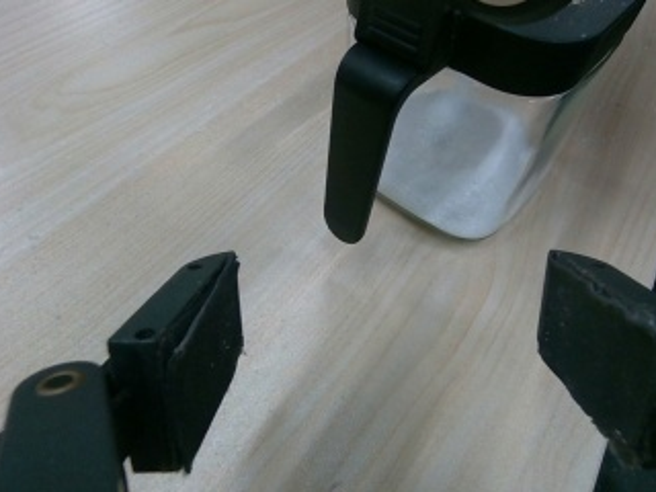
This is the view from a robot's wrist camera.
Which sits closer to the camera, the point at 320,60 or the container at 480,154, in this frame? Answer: The container at 480,154
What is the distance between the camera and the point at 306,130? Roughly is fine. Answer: About 21 centimeters
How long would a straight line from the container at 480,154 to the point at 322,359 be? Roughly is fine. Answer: About 10 centimeters
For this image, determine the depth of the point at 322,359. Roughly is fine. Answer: About 14 centimeters
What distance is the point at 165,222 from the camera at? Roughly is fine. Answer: About 17 centimeters
